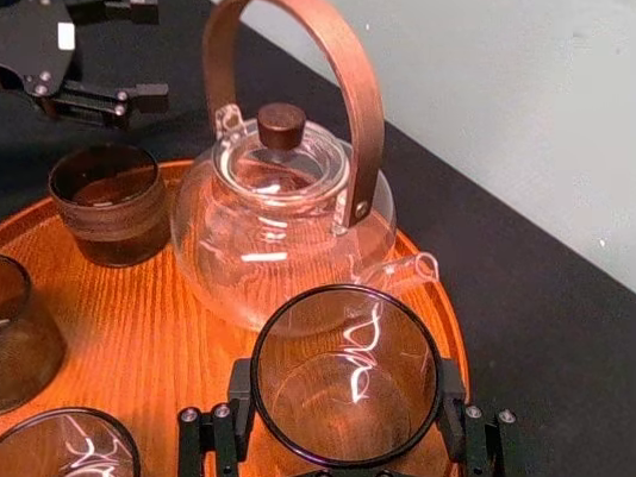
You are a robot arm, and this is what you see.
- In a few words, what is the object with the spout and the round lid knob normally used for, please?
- Brewing and pouring tea.
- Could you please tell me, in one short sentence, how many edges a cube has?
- A cube has 12 edges.
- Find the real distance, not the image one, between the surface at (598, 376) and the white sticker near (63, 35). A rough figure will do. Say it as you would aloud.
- thirty-nine centimetres
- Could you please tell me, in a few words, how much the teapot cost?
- Can't tell from the photo.
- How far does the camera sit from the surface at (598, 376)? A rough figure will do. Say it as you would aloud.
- twenty-nine centimetres
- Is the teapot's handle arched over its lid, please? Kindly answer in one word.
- Yes
